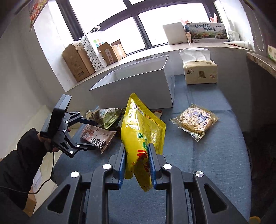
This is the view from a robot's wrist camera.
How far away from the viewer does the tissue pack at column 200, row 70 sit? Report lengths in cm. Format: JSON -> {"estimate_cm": 30.2}
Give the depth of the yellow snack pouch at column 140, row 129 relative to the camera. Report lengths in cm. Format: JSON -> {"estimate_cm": 11.3}
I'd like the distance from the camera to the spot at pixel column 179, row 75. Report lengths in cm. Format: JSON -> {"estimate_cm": 45.3}
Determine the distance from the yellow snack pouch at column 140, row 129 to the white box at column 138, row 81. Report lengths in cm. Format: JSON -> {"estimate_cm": 20.1}
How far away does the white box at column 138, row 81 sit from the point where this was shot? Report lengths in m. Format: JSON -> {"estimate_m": 0.278}
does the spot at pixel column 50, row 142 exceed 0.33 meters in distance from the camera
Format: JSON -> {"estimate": false}
